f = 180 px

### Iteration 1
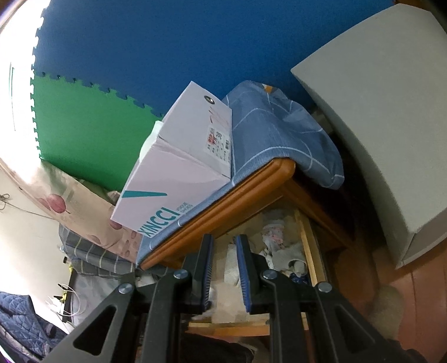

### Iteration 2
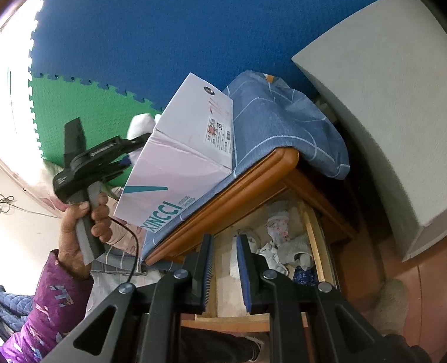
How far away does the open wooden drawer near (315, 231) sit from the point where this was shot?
About 273 millimeters.

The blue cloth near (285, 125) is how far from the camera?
About 216 millimeters.

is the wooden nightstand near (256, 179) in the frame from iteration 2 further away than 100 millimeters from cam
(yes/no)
Yes.

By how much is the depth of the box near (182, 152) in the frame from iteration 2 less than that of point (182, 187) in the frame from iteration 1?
43 millimeters.

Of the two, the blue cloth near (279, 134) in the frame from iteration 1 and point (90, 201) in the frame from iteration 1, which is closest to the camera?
The blue cloth near (279, 134) in the frame from iteration 1.

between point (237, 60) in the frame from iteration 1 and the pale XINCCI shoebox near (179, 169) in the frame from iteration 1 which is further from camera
Point (237, 60) in the frame from iteration 1.

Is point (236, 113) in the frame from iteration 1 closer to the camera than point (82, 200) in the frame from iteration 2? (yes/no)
No.

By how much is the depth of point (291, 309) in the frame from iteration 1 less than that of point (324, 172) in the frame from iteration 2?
195 millimeters.

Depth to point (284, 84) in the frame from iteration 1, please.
About 491 millimeters.

